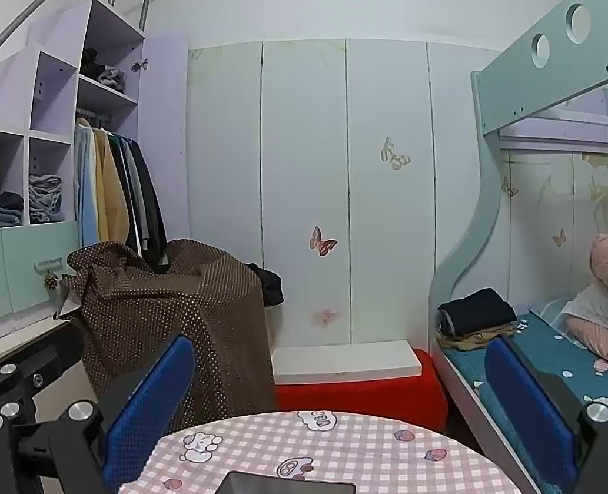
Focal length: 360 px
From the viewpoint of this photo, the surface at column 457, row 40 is 1.47 m away.
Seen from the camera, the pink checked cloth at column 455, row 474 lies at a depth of 0.37 m.
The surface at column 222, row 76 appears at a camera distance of 1.57 m.
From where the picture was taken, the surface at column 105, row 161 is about 1.19 m away.
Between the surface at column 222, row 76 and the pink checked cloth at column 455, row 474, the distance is 1.73 m.
